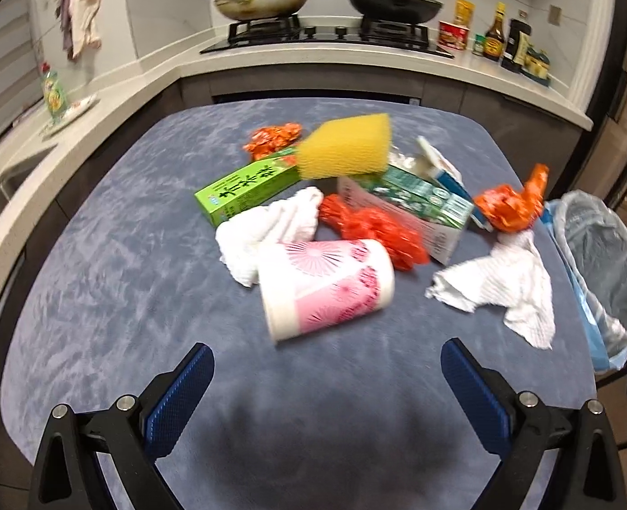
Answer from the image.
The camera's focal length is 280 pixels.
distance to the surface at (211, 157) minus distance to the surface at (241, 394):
18.8 cm
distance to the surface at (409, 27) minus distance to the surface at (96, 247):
41.0 cm
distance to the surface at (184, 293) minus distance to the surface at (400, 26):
-44.9 cm
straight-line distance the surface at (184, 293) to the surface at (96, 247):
17.0 cm
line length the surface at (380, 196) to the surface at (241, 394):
19.0 cm
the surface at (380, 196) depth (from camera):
22.8 cm
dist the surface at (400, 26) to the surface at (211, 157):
83.3 cm
